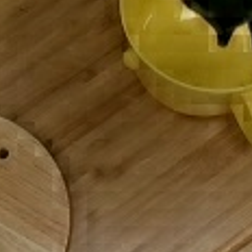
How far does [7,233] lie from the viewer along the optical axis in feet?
1.337

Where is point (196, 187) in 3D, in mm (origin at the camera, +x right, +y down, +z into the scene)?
(46, 41, 440)

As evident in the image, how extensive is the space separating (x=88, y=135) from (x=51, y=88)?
4.2 centimetres

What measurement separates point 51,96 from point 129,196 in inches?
3.39

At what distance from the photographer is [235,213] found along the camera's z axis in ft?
1.434

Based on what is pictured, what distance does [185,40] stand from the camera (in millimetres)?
457

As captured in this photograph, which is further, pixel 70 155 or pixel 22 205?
pixel 70 155

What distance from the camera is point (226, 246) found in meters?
0.433

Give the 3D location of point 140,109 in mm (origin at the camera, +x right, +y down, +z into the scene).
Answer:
(9, -11, 451)

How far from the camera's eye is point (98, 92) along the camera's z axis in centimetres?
45.4

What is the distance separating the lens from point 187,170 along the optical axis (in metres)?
0.442

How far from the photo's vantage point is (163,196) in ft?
1.437

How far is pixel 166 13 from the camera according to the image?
0.459 meters

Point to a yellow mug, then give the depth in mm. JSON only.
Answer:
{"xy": [194, 70], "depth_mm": 452}

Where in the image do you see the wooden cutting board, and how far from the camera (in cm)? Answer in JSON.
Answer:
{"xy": [88, 179], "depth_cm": 44.0}

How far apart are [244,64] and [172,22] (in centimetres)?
5.6

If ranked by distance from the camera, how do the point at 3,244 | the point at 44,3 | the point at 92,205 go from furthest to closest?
the point at 44,3, the point at 92,205, the point at 3,244

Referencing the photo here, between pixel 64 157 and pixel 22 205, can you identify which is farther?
pixel 64 157

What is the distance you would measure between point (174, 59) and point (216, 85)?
0.108 ft
